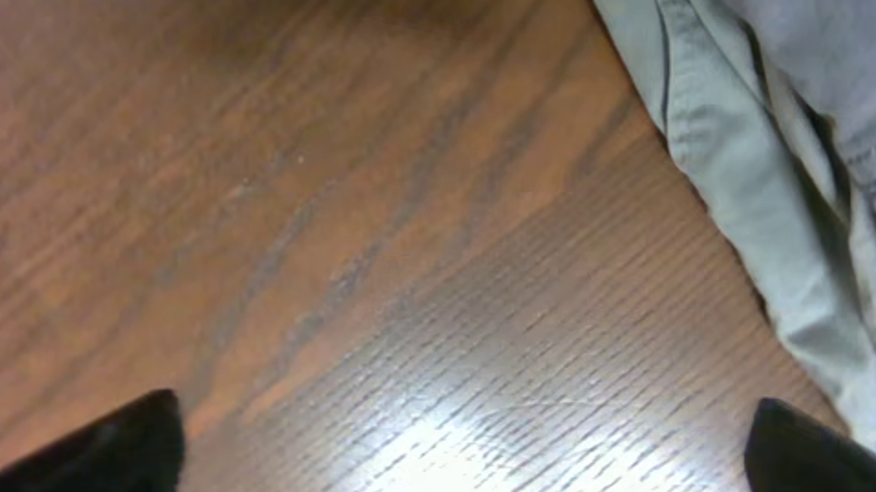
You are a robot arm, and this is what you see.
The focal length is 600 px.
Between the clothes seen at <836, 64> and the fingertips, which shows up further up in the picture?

the clothes seen at <836, 64>

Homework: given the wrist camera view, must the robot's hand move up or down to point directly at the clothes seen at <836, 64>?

up

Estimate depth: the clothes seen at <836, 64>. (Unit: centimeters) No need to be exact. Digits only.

14

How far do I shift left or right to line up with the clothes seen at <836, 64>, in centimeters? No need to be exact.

right by 9

